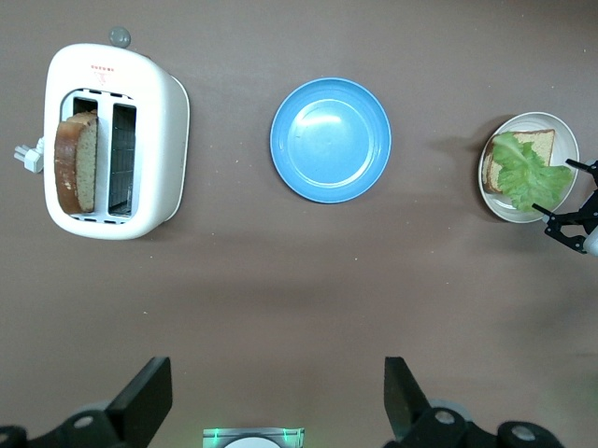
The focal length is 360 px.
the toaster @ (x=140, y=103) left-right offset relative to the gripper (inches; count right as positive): -6.9
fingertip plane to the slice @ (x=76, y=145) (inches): 8.0
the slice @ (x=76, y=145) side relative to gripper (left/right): left
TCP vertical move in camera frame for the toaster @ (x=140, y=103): up
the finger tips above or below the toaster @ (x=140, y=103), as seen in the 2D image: below
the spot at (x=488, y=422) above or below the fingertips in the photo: below
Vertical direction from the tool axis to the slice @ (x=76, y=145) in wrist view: up
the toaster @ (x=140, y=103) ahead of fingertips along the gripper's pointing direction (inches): 10.3
